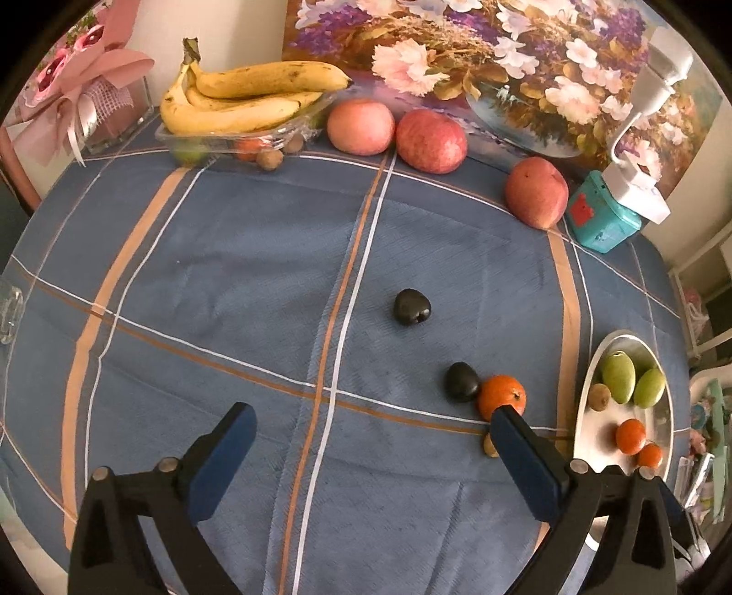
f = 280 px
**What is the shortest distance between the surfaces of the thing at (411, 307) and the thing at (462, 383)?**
3.6cm

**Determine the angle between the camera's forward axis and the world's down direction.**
26°

